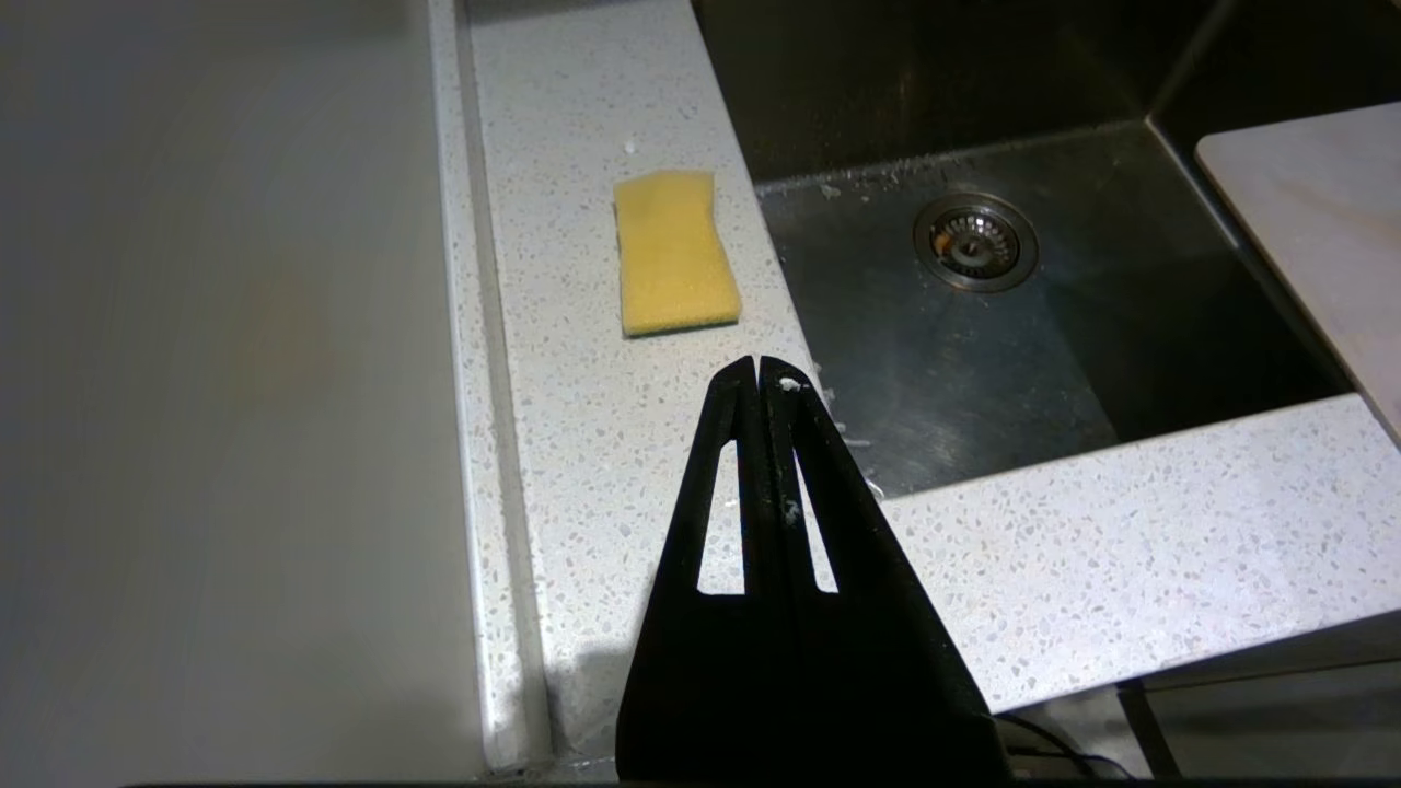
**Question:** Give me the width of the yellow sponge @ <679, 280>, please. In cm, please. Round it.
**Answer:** About 5 cm, judging by the image.

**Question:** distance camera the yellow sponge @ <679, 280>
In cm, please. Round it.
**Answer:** I'd estimate 35 cm.

